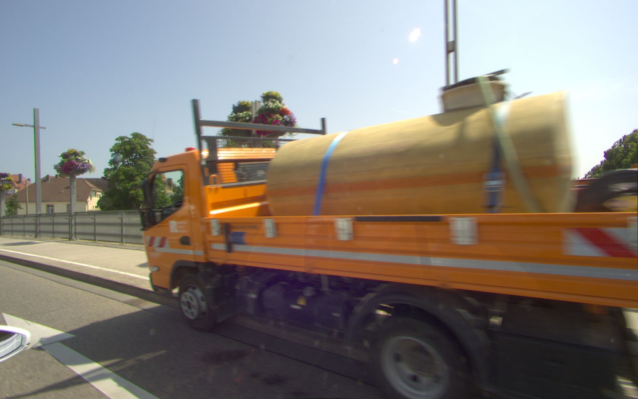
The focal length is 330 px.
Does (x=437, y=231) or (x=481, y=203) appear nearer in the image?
(x=437, y=231)

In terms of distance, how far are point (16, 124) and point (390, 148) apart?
23.1m

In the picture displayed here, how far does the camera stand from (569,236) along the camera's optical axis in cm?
163

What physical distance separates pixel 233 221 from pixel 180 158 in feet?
3.41

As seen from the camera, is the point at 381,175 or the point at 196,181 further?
the point at 196,181

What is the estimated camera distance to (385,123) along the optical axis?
10.1 ft

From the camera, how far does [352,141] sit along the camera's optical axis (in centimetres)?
301

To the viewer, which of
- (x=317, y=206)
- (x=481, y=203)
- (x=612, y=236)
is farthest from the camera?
(x=317, y=206)

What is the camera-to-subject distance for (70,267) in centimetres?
777

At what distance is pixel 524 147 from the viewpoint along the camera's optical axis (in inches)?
83.1

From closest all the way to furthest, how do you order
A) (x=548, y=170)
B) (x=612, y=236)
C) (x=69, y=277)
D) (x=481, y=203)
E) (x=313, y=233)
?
(x=612, y=236) → (x=548, y=170) → (x=481, y=203) → (x=313, y=233) → (x=69, y=277)

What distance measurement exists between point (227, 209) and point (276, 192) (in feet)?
2.17

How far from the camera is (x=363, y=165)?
2736 mm

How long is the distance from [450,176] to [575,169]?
0.76m

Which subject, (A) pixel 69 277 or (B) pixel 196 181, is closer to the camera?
(B) pixel 196 181

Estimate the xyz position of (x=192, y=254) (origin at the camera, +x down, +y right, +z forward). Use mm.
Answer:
(544, -1480, 3802)

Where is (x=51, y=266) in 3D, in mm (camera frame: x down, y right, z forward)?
(1469, -6788, 8256)

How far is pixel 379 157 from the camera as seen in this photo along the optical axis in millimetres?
2684

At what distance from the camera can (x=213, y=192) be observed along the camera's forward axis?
3.37 meters

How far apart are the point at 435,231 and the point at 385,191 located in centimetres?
66

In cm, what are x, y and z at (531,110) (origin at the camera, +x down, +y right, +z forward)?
(-63, 146, 224)

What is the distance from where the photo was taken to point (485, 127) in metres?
2.33

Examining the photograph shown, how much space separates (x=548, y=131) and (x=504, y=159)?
29 centimetres
